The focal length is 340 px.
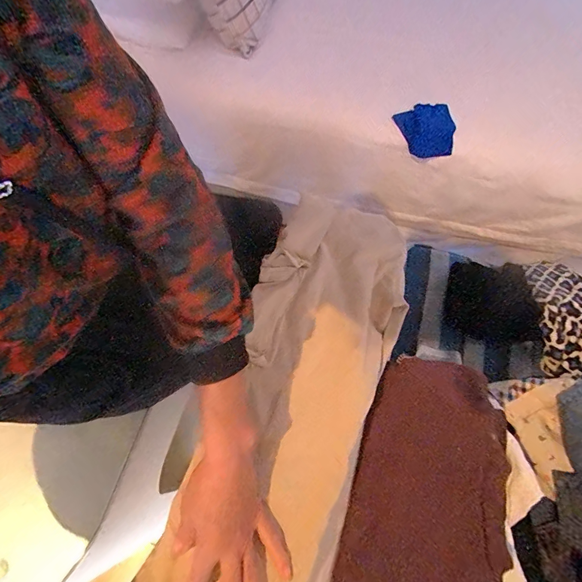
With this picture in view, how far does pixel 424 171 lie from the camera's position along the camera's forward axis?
89.2 centimetres

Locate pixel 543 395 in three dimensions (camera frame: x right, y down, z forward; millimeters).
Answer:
(440, 182, 597)

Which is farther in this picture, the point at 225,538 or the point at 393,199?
the point at 393,199

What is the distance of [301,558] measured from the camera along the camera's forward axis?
364 millimetres

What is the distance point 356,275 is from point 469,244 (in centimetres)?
76.1

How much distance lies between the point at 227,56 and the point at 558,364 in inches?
41.60

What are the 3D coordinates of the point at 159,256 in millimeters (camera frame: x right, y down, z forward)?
(-106, -27, 275)

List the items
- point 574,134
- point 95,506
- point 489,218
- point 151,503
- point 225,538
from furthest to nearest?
point 489,218
point 574,134
point 151,503
point 95,506
point 225,538

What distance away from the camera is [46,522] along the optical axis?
748mm

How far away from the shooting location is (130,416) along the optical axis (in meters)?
0.49

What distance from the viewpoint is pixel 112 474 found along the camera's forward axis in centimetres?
46.4

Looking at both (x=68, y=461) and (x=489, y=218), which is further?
(x=489, y=218)

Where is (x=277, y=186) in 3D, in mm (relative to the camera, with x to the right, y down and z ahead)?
(-39, -305, 999)

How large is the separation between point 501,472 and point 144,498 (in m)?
0.62

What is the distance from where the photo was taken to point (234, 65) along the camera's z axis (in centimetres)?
91.9

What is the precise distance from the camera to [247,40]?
0.92 m

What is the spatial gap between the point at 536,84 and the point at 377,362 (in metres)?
0.87

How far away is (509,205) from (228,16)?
2.978 feet

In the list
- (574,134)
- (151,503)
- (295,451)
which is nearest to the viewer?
(295,451)

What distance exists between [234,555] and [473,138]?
3.943 feet

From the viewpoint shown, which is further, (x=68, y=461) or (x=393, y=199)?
(x=393, y=199)

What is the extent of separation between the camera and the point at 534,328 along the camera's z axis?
675 millimetres

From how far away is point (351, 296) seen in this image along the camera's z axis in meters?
0.47
